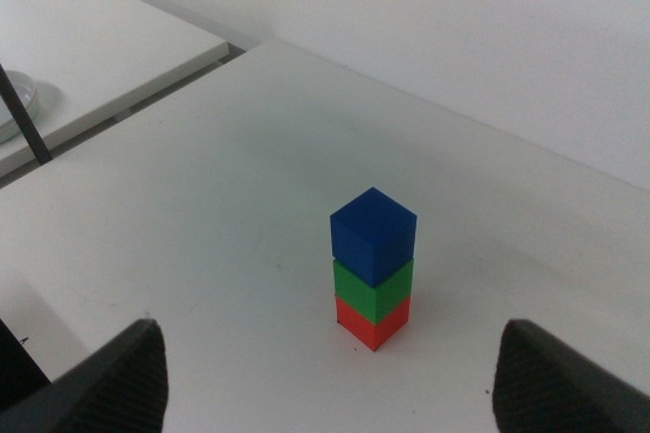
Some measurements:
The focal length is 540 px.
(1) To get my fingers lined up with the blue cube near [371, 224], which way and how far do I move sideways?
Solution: 4.8 centimeters right.
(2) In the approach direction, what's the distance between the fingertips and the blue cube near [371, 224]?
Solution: 29.5 centimeters.
